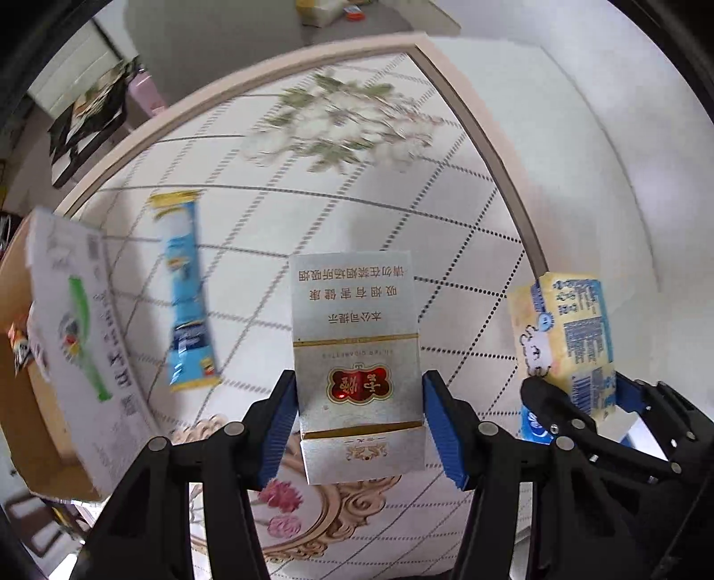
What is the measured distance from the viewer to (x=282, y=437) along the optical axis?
90 mm

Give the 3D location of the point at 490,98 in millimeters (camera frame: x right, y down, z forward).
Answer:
(170, -265, 249)

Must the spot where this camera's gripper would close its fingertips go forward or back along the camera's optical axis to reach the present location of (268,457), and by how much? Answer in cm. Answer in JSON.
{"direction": "back", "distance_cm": 5.9}

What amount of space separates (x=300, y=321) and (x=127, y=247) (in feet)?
0.847

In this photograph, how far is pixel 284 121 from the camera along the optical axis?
229 mm

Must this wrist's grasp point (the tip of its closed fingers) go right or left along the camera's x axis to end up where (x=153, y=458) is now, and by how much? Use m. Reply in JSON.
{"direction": "left", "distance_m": 0.061}

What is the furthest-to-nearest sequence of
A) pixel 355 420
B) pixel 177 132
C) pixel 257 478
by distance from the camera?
pixel 177 132 > pixel 355 420 > pixel 257 478

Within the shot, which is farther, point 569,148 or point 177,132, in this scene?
point 569,148

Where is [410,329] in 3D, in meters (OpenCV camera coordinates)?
(0.023, 0.011, 0.120)

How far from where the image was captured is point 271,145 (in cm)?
22.8

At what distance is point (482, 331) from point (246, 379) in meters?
0.228

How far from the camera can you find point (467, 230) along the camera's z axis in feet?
0.805

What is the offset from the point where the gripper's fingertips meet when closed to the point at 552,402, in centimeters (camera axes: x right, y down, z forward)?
(13.6, 3.5, 1.8)

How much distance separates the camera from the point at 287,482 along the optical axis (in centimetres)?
23.2

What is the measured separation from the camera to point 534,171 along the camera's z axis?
254mm

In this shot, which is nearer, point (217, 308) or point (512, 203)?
point (217, 308)

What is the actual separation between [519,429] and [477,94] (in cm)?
41.4

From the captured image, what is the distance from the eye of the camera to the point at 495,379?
0.250m

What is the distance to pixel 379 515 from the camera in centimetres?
24.2

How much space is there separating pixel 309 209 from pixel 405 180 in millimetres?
94

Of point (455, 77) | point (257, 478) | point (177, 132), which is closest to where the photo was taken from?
point (257, 478)

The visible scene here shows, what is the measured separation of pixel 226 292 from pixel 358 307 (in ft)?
0.527

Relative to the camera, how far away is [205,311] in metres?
0.225

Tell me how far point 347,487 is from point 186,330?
22.6 centimetres

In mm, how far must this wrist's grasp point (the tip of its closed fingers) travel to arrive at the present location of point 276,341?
124

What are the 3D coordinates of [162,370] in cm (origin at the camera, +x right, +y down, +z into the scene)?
(-20.0, 6.7, 22.0)
